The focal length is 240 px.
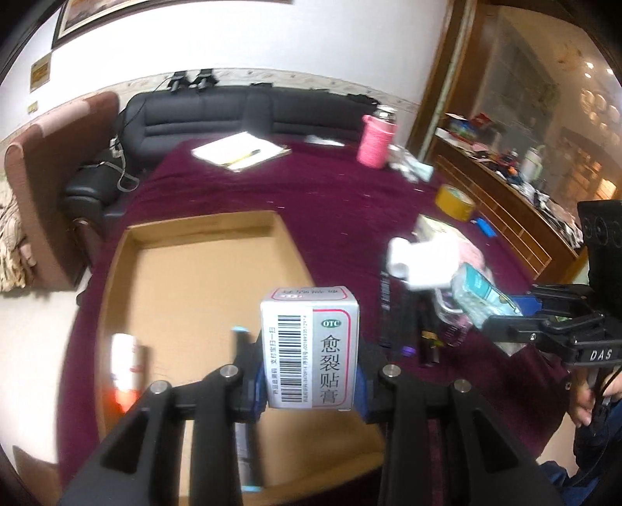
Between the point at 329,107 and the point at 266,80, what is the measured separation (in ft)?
1.573

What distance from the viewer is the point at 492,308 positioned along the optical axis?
0.124 meters

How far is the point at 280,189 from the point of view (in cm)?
43.6

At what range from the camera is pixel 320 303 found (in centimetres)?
8.2

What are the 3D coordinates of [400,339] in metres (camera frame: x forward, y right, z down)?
(0.237, 0.097, 0.084)

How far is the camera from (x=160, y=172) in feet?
1.323

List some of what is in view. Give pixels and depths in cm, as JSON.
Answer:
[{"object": "notepad", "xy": [241, 150], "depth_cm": 52.7}, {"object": "white bottle", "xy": [416, 265], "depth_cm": 29.4}, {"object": "red-white tube", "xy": [126, 364], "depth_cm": 14.1}, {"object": "pink cup", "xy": [375, 138], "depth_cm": 56.6}, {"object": "grey-white medicine box", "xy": [308, 346], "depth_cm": 8.1}, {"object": "shallow cardboard tray", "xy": [128, 249], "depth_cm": 23.1}]

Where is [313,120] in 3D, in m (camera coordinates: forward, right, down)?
(1.347, 0.021, -0.908)

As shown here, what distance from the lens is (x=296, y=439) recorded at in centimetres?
15.6

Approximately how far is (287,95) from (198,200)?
50.21 inches

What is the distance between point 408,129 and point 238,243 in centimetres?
207.2

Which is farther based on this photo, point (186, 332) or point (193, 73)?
point (193, 73)

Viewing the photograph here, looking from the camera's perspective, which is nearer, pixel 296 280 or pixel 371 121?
pixel 296 280

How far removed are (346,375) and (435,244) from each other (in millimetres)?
276

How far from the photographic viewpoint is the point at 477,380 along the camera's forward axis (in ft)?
0.728

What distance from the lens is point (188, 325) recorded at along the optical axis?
0.686 feet

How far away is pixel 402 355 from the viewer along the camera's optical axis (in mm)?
231

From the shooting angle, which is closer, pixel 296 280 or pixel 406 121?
pixel 296 280
